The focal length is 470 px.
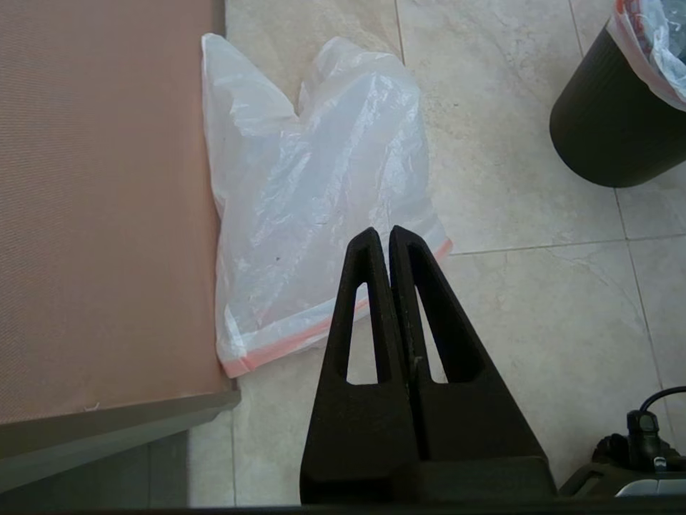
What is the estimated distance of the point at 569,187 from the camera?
734 mm

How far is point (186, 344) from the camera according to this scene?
18.94 inches

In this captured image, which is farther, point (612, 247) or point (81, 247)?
point (612, 247)

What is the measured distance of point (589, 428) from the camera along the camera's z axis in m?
0.64

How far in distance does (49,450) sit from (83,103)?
0.749 ft

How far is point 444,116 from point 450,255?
0.23 meters

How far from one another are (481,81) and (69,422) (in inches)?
29.75

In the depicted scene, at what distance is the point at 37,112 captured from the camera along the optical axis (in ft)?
0.92

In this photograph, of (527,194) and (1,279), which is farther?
(527,194)

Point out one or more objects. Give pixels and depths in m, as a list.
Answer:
- black bin [610,135]: 0.627 m
- new bag [310,215]: 0.584 m

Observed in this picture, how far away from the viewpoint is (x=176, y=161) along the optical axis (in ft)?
1.65

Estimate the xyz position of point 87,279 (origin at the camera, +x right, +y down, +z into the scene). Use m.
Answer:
(-0.175, 0.015, 0.318)

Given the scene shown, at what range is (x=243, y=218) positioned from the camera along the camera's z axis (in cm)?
57.3

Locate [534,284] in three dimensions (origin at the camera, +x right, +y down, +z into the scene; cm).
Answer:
(28.6, 4.1, 69.3)

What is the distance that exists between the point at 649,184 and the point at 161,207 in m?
0.72

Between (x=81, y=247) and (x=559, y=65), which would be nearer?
(x=81, y=247)

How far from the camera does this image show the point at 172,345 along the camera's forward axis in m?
0.45

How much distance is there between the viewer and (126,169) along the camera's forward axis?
0.38 m
